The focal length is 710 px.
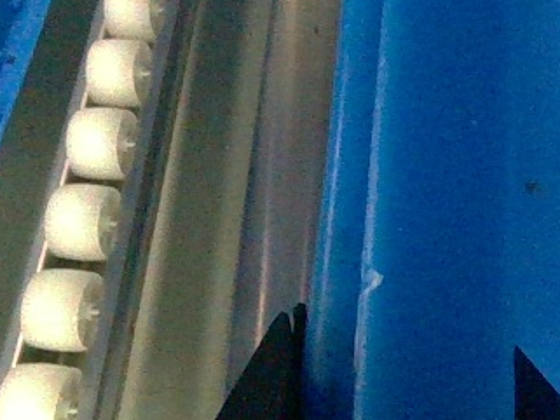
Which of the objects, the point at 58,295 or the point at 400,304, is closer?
the point at 400,304

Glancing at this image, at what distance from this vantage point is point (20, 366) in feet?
0.777

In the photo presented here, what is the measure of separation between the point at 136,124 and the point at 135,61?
0.025 metres

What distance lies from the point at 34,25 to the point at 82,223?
0.099 metres

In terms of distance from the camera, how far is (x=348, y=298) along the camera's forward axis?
0.261ft

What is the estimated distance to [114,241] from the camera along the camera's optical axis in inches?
10.50

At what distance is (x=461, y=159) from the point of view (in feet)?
0.227

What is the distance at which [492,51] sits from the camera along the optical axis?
0.237 feet

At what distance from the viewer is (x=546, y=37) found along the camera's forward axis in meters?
0.247

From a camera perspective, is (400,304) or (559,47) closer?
(400,304)

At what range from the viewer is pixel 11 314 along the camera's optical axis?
0.872ft

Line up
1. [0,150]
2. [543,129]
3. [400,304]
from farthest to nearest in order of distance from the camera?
1. [0,150]
2. [543,129]
3. [400,304]

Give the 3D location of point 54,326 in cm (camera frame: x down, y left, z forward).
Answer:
(3.8, 7.4, 23.9)

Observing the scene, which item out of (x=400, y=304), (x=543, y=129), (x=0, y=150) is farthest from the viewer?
(x=0, y=150)

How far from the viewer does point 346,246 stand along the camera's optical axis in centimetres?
7.8

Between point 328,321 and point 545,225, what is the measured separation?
16.8 centimetres

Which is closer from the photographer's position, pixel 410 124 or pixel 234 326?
pixel 410 124

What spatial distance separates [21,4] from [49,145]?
6.1 cm

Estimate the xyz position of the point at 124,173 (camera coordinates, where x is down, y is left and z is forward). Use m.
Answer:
(-0.014, 0.059, 0.274)

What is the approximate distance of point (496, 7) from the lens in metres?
0.074

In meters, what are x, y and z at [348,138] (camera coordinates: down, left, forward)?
(-0.008, -0.008, 0.080)

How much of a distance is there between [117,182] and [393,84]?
212mm

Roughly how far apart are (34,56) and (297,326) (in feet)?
0.873
